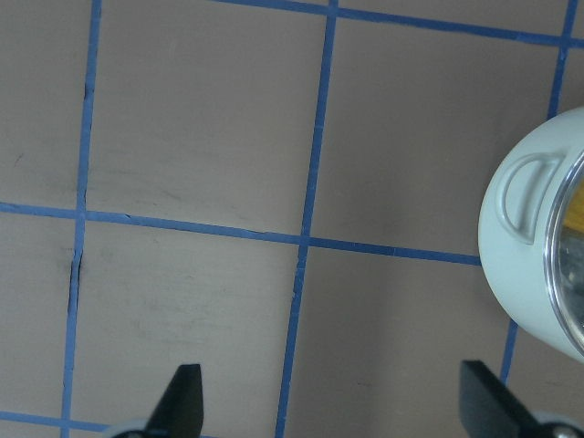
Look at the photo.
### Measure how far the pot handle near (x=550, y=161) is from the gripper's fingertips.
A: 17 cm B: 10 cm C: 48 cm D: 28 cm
D

